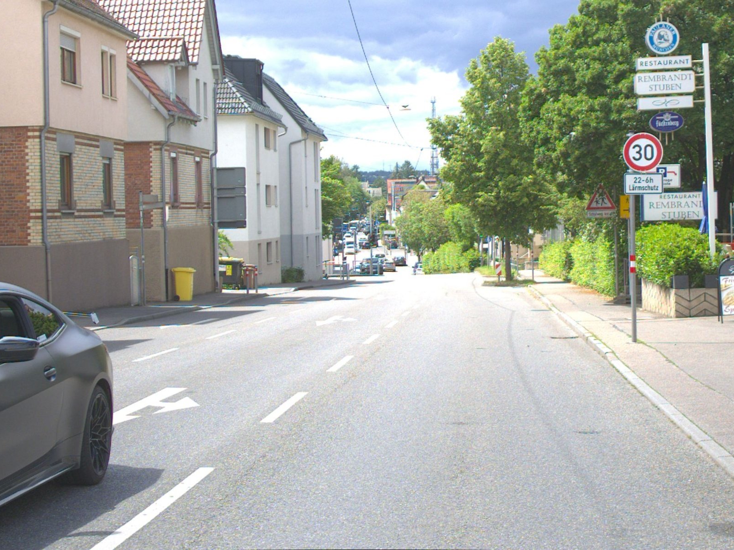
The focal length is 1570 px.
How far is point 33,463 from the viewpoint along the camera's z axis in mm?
8987

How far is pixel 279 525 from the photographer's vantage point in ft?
30.4

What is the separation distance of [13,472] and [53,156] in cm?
2864

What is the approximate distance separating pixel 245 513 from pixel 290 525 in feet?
1.59

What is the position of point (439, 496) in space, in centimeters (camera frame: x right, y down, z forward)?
(48, 144, 1033)

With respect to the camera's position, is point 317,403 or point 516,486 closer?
point 516,486

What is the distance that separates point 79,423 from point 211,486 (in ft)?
4.04

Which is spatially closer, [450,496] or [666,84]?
[450,496]

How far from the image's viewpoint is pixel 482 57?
7168 cm

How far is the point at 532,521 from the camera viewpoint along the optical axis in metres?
9.28

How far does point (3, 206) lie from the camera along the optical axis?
36.6m

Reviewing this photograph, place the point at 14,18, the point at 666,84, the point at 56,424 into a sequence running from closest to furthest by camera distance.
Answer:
the point at 56,424 < the point at 666,84 < the point at 14,18

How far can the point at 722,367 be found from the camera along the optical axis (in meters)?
19.7

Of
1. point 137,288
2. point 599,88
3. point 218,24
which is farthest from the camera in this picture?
point 218,24

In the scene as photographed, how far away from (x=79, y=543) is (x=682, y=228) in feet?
97.2

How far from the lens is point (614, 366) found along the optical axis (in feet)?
69.2

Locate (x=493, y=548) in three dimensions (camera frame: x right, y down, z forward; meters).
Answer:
(0.69, 1.48, 8.55)

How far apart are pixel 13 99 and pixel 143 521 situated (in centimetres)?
2849

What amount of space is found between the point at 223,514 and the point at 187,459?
2.63 m

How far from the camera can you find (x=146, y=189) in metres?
49.9

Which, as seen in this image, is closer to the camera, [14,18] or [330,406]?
[330,406]

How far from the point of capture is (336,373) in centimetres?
2034

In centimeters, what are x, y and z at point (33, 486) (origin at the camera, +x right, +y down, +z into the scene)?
(-193, 121, 908)
